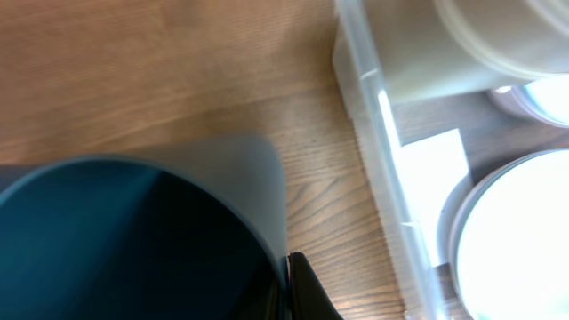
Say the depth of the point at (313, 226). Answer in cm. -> 28.8 centimetres
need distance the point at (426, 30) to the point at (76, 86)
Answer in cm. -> 31.2 centimetres
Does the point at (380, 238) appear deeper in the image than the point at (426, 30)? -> yes
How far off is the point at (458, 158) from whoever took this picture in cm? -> 27.7 centimetres
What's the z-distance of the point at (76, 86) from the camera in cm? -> 28.2 centimetres
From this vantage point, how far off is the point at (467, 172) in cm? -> 27.7 centimetres
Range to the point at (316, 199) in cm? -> 28.7 centimetres
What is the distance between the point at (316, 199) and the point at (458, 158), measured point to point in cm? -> 14.3 centimetres
